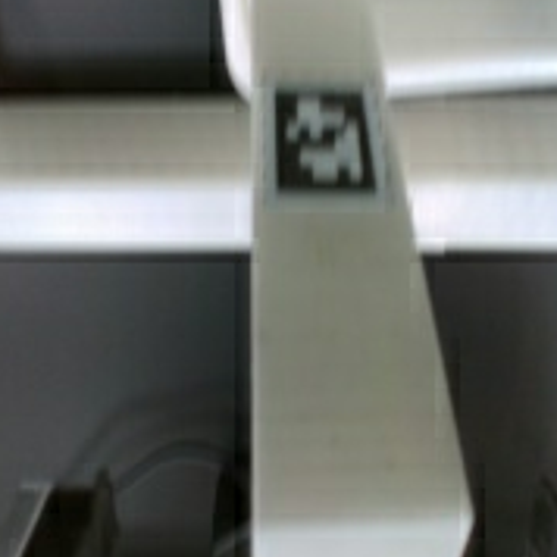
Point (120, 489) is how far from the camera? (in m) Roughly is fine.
0.37
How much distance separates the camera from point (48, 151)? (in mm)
213
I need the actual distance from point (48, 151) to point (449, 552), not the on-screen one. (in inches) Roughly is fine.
8
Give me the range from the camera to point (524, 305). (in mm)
265
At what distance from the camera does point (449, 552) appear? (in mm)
74
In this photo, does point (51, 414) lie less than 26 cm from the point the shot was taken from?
nope
